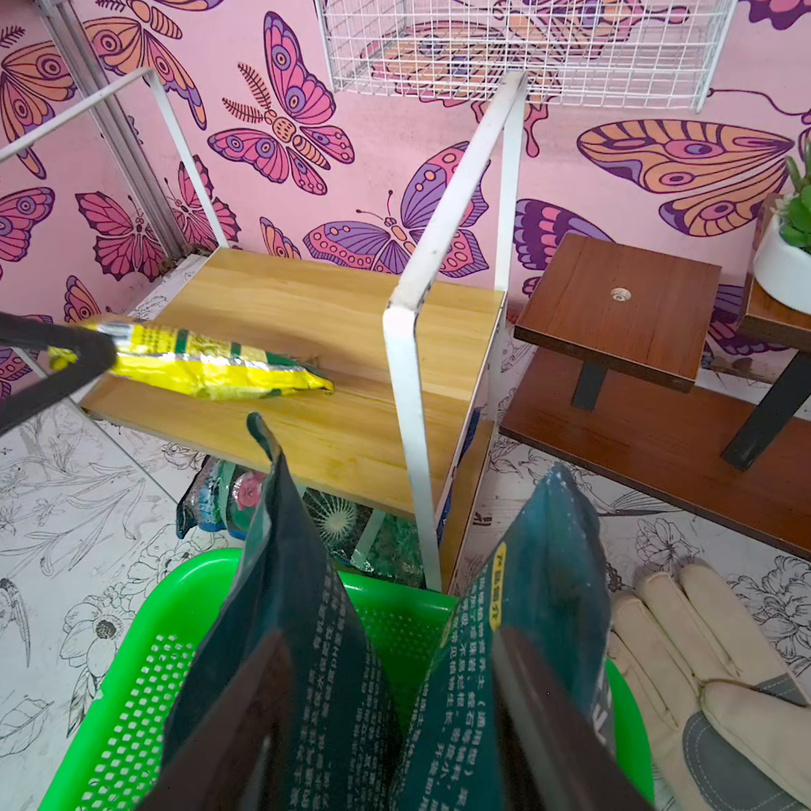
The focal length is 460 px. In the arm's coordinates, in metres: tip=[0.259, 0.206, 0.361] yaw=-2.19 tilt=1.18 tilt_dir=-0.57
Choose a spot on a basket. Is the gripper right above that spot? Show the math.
Basket: at (105, 775)
Going straight down, the gripper lands at: (427, 735)
Offset right in the picture ≈ -0.236 m
Offset up in the picture ≈ -0.002 m
Picture right, in the arm's axes = (cos(yaw), sin(yaw)) = (cos(-2.19), sin(-2.19)) = (-0.580, -0.814)
Picture up, in the arm's axes = (-sin(yaw), cos(yaw)) = (0.814, -0.580)
Move = offset right × picture right + offset up × picture up = -0.236 × (-0.580, -0.814) + (-0.002) × (0.814, -0.580) = (0.135, 0.193) m
New position = tip + move = (0.259, 0.206) + (0.135, 0.193) = (0.394, 0.399) m
Length of the move = √(0.135² + 0.193²) = 0.236 m
Lined up (within 0.02 m)? 0.236 ≥ 0.02, so no
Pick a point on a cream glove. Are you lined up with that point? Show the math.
Cream glove: at (750, 750)
Going straight down, the gripper lands at: (427, 735)
Offset right in the picture ≈ 0.228 m
Offset up in the picture ≈ 0.018 m (measured parallel to the ground, though from here the point appears below the landing spot)
Picture right, in the arm's axes = (cos(yaw), sin(yaw)) = (cos(-2.19), sin(-2.19)) = (-0.580, -0.814)
Picture up, in the arm's axes = (-sin(yaw), cos(yaw)) = (0.814, -0.580)
Move = offset right × picture right + offset up × picture up = 0.228 × (-0.580, -0.814) + 0.018 × (0.814, -0.580) = (-0.118, -0.196) m
New position = tip + move = (0.259, 0.206) + (-0.118, -0.196) = (0.141, 0.010) m
Length of the move = √((-0.118)² + (-0.196)²) = 0.229 m
Lined up (within 0.02 m)? 0.229 ≥ 0.02, so no
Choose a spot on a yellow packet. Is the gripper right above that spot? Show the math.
Yellow packet: at (191, 364)
Going straight down, the gripper lands at: (427, 735)
Offset right in the picture ≈ -0.117 m
Offset up in the picture ≈ 0.146 m
Picture right, in the arm's axes = (cos(yaw), sin(yaw)) = (cos(-2.19), sin(-2.19)) = (-0.580, -0.814)
Picture up, in the arm's axes = (-sin(yaw), cos(yaw)) = (0.814, -0.580)
Move = offset right × picture right + offset up × picture up = -0.117 × (-0.580, -0.814) + 0.146 × (0.814, -0.580) = (0.187, 0.011) m
New position = tip + move = (0.259, 0.206) + (0.187, 0.011) = (0.446, 0.217) m
Length of the move = √(0.187² + 0.011²) = 0.187 m
Lined up (within 0.02 m)? 0.187 ≥ 0.02, so no
